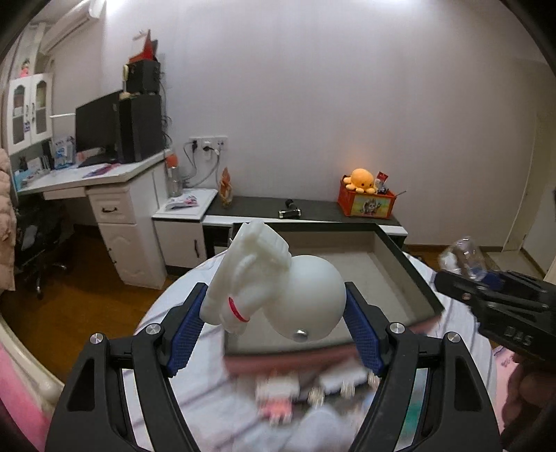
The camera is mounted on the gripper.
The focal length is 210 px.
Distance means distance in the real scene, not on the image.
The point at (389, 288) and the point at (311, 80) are 46.6 in apart.
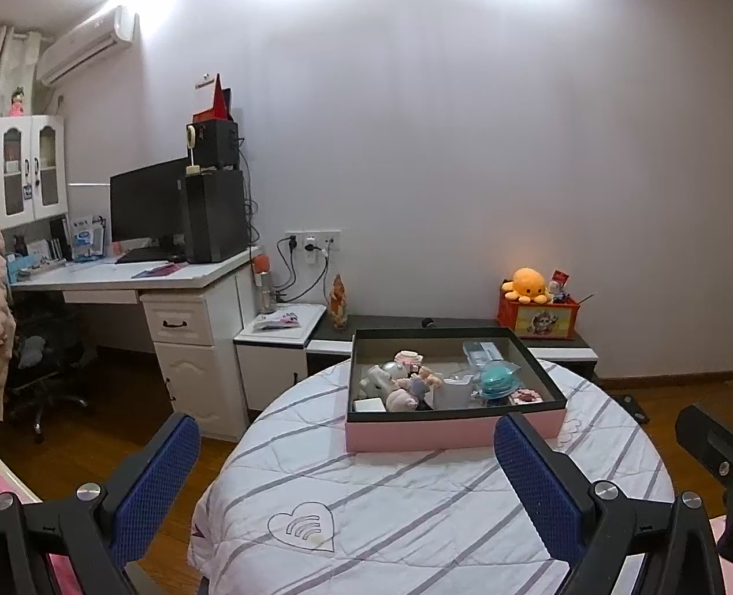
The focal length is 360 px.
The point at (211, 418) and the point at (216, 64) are 64.3 in apart.
